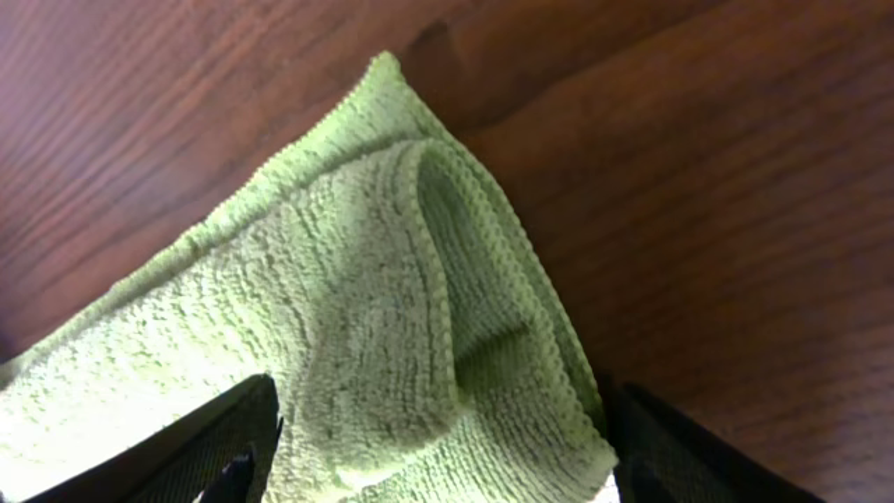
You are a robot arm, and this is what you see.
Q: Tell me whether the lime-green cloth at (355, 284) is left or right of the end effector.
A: Left
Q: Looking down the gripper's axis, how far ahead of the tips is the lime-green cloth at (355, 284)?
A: About 1.5 cm
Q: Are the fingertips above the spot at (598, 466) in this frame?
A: Yes
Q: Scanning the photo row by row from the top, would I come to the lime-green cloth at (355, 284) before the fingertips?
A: Yes
